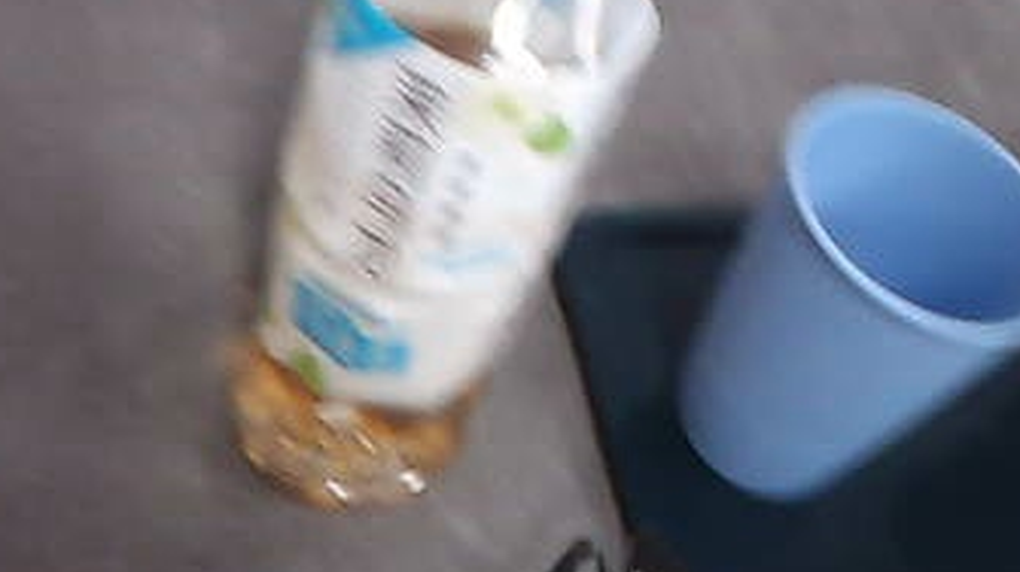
A ruler laid along the blue cup at pixel [905, 257] would read about 12.1 cm.
The span of the blue cup at pixel [905, 257] from edge to edge is 7.3 cm.
The Euclidean distance from the bottle at pixel [485, 34] to the label at pixel [430, 171] measures 3.1 cm.
Of the blue cup at pixel [905, 257] and the bottle at pixel [485, 34], the one with the larger depth is the blue cup.
